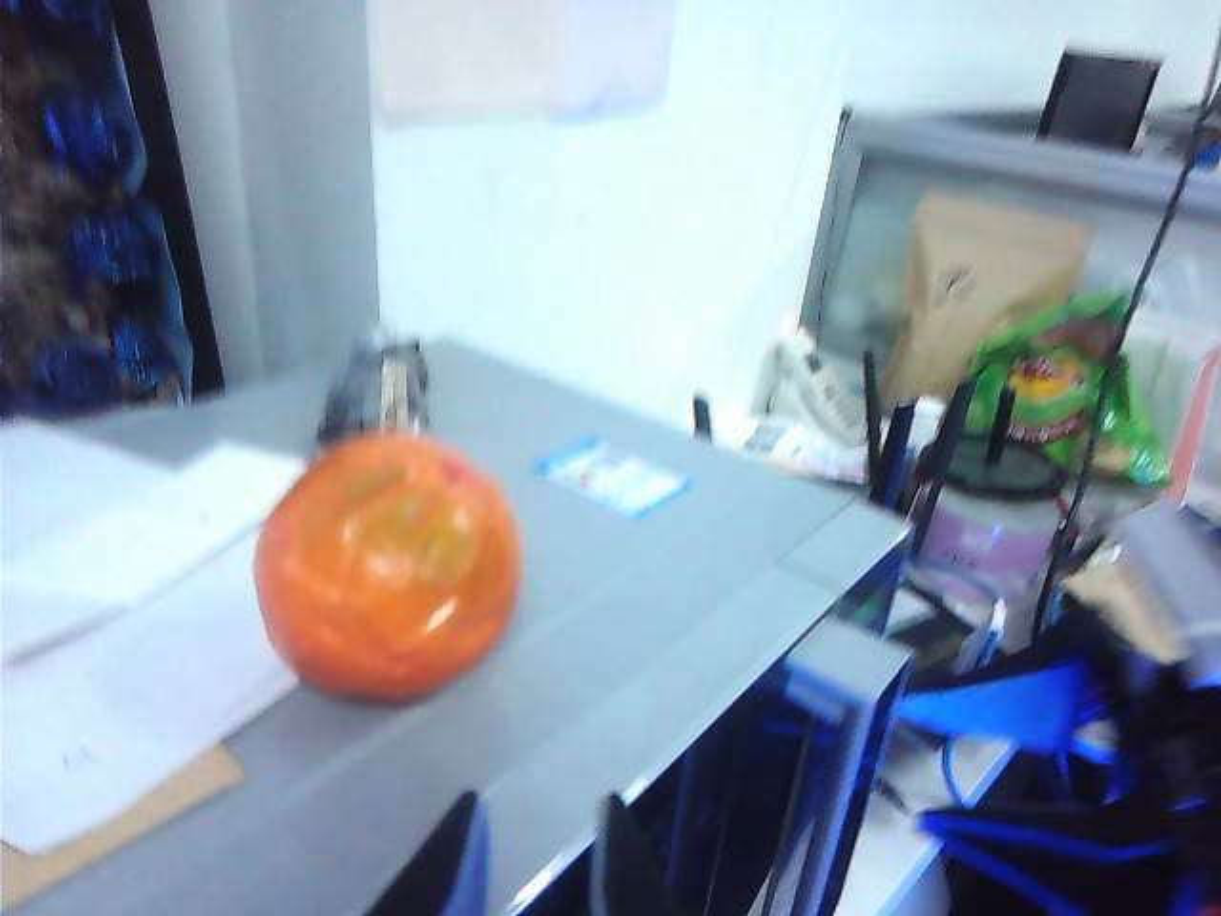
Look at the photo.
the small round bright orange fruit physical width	7.2 cm
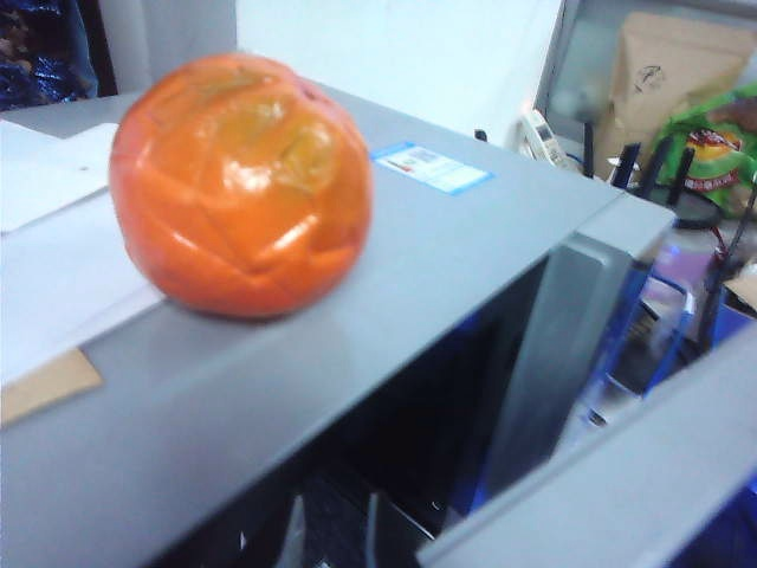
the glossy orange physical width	7.2 cm
